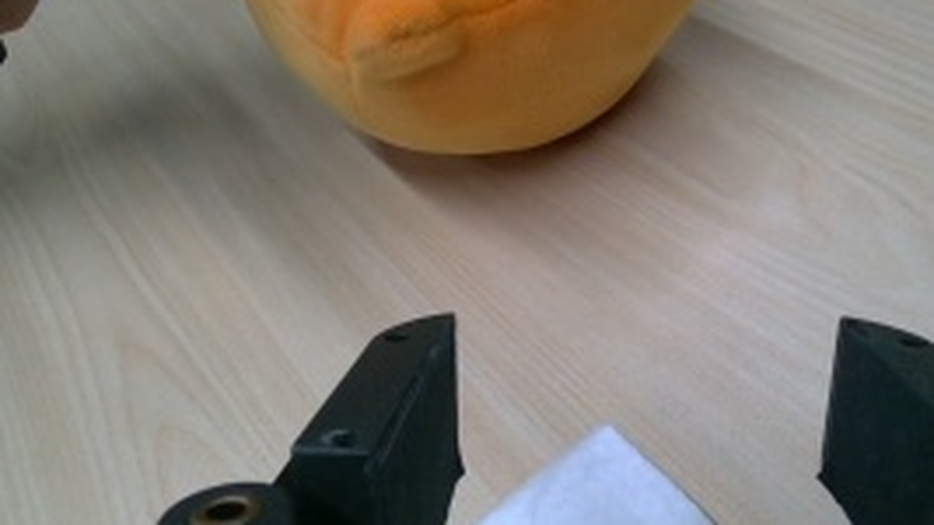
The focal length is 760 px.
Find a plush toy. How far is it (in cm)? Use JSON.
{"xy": [470, 12], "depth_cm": 18.2}
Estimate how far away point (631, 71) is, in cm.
22.2
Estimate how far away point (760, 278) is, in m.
0.196
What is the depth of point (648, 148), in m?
0.236
